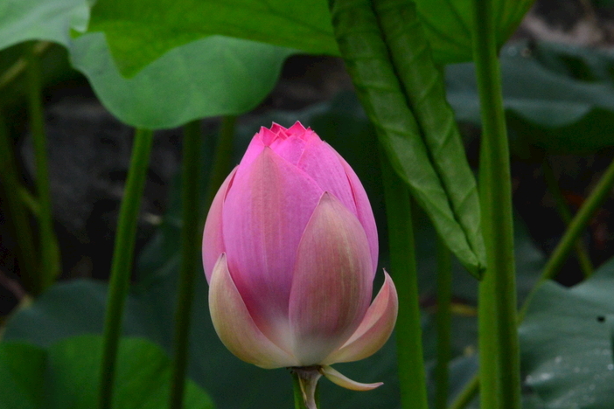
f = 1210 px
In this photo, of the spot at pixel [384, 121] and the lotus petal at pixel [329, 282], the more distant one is the spot at pixel [384, 121].
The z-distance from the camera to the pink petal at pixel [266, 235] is 0.473 meters.
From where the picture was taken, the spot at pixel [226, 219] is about 0.480 meters away.
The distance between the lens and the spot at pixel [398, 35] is 0.631 meters.
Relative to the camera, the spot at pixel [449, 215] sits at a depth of 0.565 meters.
